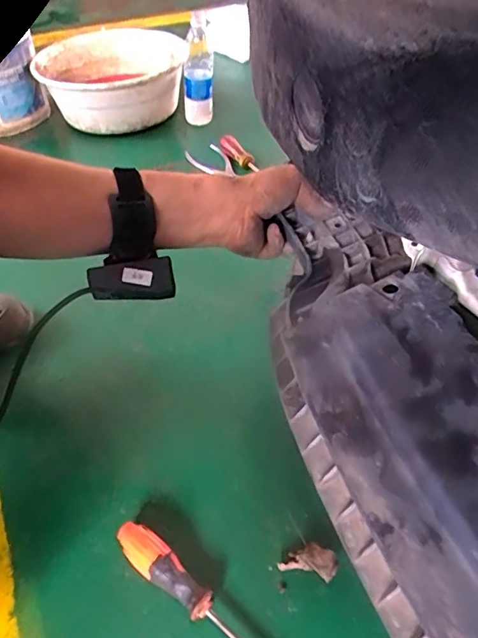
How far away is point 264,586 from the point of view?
46.3 cm

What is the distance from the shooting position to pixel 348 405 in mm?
339

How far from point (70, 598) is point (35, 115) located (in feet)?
3.447

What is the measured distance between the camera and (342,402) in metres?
0.341

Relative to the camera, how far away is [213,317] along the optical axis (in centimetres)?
67.4

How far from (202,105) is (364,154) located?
1.054 m

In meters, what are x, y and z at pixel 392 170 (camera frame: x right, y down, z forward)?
(0.046, -0.045, 0.150)

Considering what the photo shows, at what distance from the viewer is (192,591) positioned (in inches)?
17.27

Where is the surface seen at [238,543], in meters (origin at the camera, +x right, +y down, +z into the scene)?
(0.000, 0.221, 0.490)

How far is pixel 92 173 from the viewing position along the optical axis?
39.8cm

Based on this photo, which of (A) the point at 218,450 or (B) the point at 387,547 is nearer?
(B) the point at 387,547

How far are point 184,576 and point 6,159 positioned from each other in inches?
14.98

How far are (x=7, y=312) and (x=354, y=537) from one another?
1.813 ft

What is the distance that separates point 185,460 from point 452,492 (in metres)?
0.334

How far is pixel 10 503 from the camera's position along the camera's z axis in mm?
529

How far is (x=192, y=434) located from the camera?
578 millimetres

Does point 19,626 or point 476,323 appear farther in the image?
point 19,626

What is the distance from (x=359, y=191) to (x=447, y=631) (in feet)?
0.740

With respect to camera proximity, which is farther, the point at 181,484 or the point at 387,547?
the point at 181,484

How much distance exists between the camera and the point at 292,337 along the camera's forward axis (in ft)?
1.292

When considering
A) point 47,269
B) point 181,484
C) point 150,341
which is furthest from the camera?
point 47,269

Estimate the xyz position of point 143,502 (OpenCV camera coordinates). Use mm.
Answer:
(-102, 194, 528)

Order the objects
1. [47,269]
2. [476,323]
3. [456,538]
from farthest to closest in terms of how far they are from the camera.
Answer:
1. [47,269]
2. [476,323]
3. [456,538]
